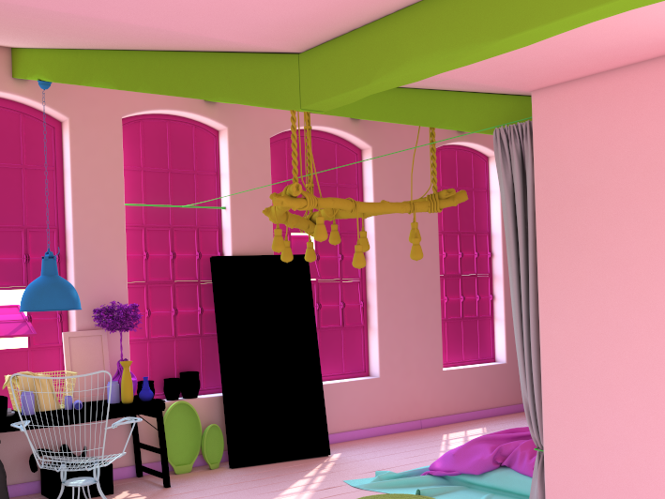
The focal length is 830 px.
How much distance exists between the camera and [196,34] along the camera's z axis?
369 cm

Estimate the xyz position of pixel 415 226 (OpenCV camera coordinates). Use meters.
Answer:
(0.63, -0.17, 6.42)

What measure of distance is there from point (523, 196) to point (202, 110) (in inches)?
177

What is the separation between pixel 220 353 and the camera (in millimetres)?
8581

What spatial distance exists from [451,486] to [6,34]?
5050mm

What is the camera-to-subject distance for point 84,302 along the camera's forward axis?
790cm

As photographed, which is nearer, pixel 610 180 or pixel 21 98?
pixel 610 180

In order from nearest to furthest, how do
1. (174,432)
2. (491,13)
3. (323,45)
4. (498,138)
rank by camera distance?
(491,13) → (323,45) → (498,138) → (174,432)

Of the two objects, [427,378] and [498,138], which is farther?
[427,378]

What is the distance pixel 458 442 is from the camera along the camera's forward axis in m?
9.53

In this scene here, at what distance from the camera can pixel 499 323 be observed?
460 inches

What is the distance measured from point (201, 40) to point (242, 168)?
201 inches

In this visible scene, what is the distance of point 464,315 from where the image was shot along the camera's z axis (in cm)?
1144

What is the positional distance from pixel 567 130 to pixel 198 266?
499 centimetres

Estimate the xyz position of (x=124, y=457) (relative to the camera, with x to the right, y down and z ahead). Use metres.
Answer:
(-2.06, 2.05, 8.04)

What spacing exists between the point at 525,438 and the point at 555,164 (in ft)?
10.5

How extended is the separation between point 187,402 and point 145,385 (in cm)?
74

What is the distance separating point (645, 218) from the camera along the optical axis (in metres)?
4.50

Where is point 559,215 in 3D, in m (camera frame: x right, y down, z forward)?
(1.31, -0.20, 4.92)

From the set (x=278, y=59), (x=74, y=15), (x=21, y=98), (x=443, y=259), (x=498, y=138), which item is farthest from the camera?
(x=443, y=259)

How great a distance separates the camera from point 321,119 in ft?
32.2

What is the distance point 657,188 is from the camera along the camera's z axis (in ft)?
14.6

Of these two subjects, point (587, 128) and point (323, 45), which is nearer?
point (323, 45)
